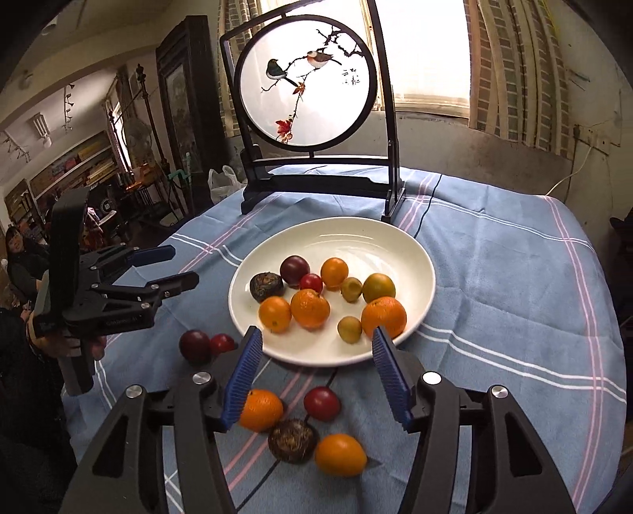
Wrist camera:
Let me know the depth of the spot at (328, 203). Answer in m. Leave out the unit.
0.517

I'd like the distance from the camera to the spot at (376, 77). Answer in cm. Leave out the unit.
30.9

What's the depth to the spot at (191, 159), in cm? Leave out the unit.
148.8

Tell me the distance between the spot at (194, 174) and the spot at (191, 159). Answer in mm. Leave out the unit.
123

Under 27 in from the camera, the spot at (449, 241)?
Yes

